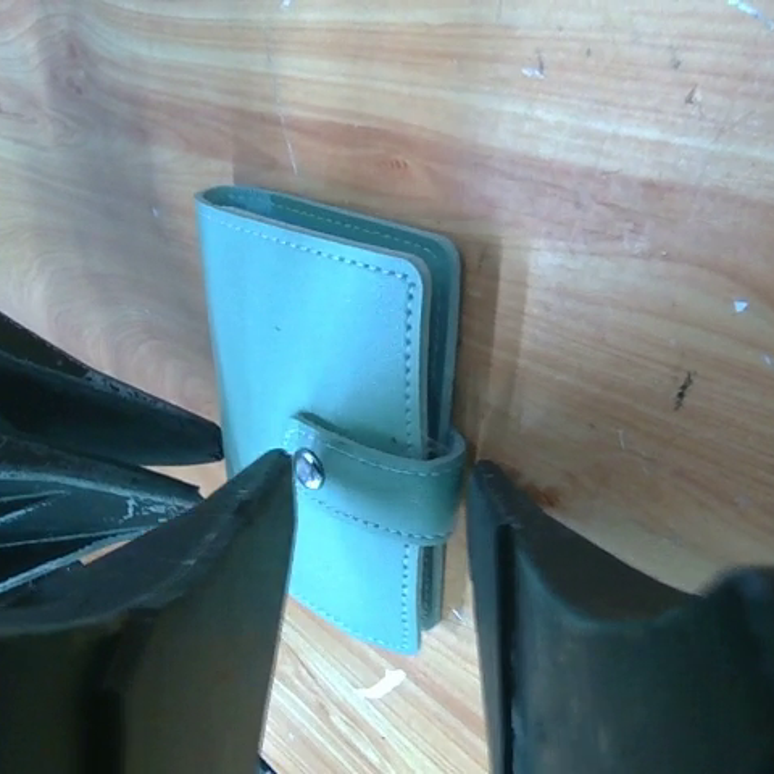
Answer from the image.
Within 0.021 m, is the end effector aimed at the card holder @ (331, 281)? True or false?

false

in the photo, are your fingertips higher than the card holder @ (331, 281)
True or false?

False.

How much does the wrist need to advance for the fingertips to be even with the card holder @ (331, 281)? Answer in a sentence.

Along the gripper's pointing direction, the card holder @ (331, 281) lies ahead of the fingertips by 0.022 m.

